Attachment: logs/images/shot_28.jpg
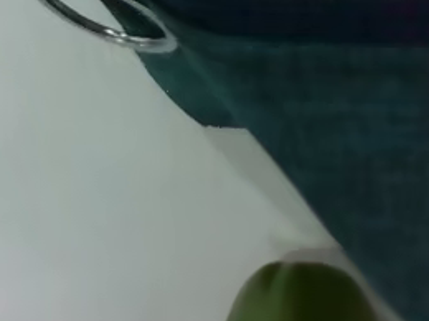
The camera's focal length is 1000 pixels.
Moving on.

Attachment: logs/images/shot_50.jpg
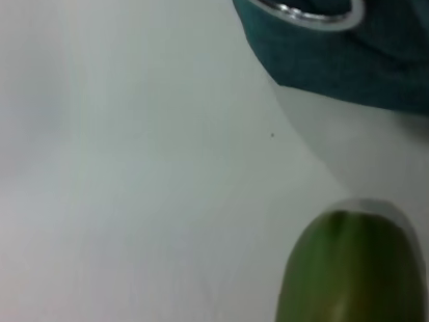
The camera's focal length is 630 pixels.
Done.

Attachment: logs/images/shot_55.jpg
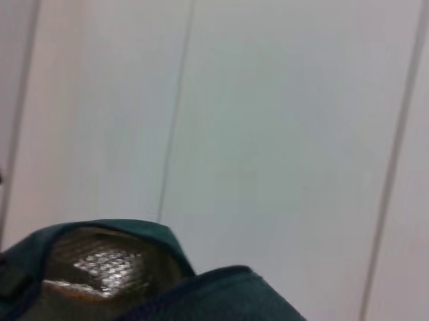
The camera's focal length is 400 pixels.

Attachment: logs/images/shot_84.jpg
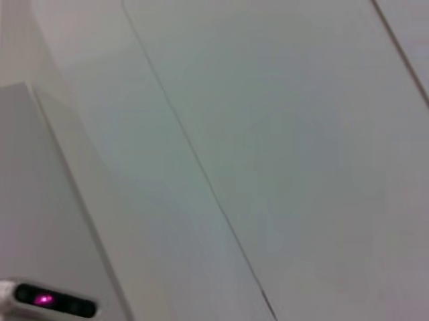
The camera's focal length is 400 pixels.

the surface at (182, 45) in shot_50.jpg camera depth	20 cm
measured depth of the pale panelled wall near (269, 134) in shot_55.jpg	51 cm
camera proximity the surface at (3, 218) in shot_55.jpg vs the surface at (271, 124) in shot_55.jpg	the surface at (271, 124) in shot_55.jpg
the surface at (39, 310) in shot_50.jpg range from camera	21 cm
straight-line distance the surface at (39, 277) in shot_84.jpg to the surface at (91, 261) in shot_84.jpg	15 cm
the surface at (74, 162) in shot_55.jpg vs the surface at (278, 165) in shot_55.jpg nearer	the surface at (278, 165) in shot_55.jpg
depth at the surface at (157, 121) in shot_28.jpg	26 cm
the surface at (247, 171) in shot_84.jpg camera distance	55 cm
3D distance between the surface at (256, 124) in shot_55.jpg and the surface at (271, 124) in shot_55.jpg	2 cm
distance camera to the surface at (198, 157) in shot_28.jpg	26 cm
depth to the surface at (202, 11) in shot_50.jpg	20 cm
